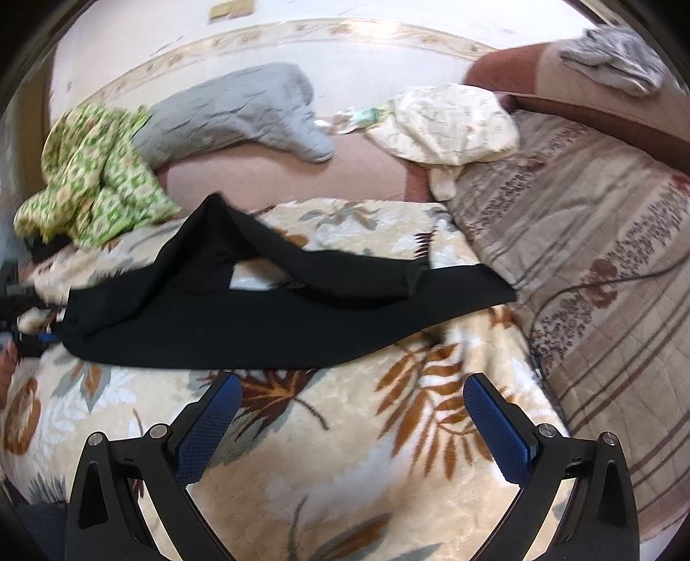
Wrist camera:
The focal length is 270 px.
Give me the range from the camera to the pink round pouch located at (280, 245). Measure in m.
I can't spot any pink round pouch.
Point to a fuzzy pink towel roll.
This photo doesn't show any fuzzy pink towel roll.
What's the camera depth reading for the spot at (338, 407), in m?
About 0.203 m
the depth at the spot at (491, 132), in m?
About 0.417 m
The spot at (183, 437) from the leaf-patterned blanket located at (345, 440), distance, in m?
About 0.142 m
